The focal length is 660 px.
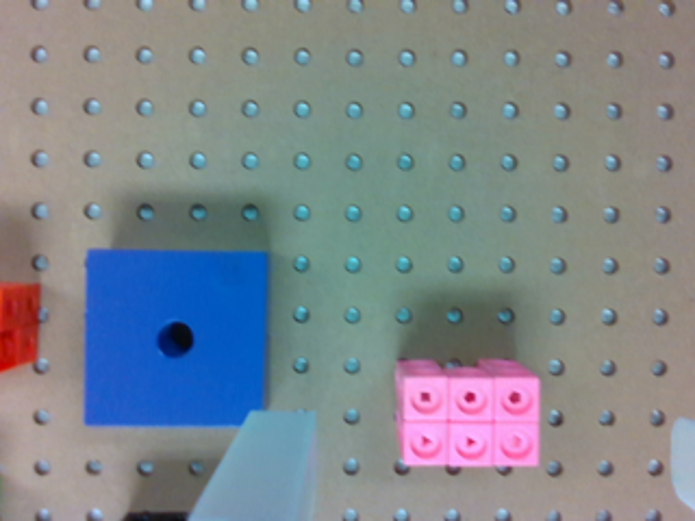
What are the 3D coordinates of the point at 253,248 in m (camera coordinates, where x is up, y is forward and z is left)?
(0.005, 0.329, 0.047)

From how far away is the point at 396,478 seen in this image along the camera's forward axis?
0.335 metres

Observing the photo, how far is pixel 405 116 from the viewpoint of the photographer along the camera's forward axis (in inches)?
12.95

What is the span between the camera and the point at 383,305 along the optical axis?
33.1 centimetres

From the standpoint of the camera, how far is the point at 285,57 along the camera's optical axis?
32.6 cm

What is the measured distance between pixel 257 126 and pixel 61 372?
154mm

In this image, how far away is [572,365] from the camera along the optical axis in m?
0.334

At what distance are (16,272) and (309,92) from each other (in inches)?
6.61

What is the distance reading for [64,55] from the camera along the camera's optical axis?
324 mm

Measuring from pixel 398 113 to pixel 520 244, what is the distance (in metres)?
0.088

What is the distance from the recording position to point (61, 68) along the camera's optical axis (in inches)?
12.78

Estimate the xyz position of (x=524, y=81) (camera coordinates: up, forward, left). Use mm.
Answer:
(87, 328, -86)

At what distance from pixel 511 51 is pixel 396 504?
0.232 metres

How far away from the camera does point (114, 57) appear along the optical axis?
32.5cm

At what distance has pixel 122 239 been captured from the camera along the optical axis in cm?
32.8

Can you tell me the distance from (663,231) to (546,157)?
0.069 m

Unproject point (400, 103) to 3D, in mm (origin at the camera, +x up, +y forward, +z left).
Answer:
(77, 327, -25)

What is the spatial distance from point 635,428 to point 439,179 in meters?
0.159
